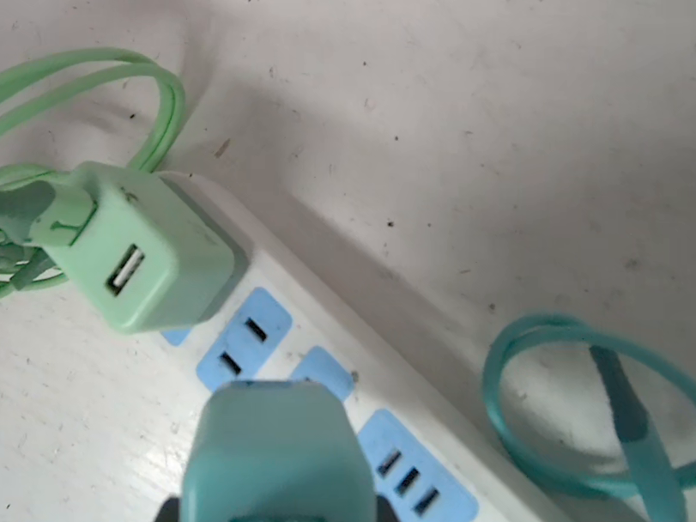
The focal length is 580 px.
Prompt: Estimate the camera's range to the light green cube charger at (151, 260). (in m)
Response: 0.133 m

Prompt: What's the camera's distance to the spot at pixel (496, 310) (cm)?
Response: 18.9 cm

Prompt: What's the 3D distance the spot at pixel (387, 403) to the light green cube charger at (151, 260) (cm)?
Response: 7.5 cm

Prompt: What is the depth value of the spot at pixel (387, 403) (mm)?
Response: 167 mm

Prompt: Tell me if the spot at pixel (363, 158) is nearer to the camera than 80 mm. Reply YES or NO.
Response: NO

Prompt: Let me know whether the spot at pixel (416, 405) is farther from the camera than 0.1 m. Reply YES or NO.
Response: YES

